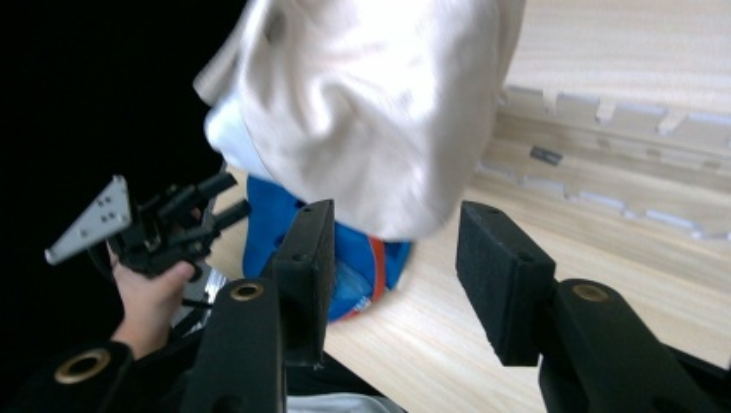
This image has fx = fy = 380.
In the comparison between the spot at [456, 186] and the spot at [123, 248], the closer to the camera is the spot at [456, 186].
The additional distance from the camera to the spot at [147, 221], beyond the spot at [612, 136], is 9.2cm.
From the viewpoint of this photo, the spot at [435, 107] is 15.2cm away.
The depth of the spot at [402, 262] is 38.3cm.
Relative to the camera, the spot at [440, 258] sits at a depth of 37.1cm.
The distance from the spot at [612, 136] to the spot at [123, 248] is 45.3cm.
